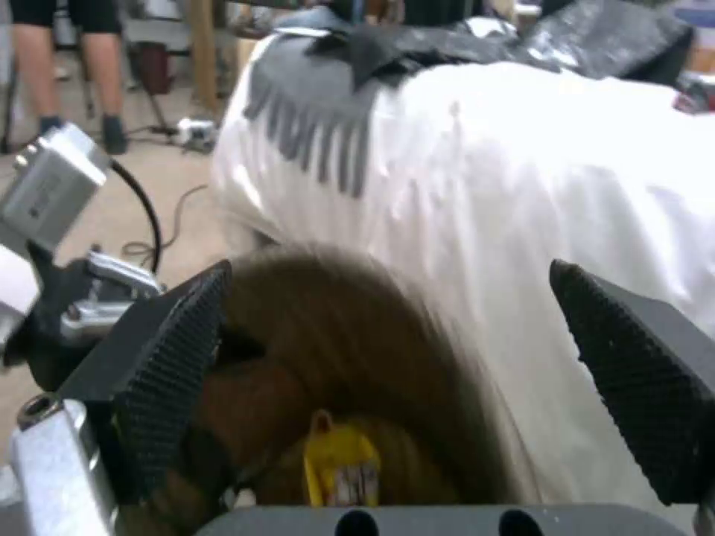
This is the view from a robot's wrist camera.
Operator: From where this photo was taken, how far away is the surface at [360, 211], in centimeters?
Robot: 53.5
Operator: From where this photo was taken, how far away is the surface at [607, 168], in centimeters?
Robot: 28.7
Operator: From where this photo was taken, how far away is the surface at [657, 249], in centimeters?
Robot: 25.6
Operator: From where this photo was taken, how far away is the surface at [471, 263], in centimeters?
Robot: 38.0
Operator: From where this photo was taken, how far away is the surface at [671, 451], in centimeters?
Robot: 7.5
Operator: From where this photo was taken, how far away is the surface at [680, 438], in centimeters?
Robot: 7.2
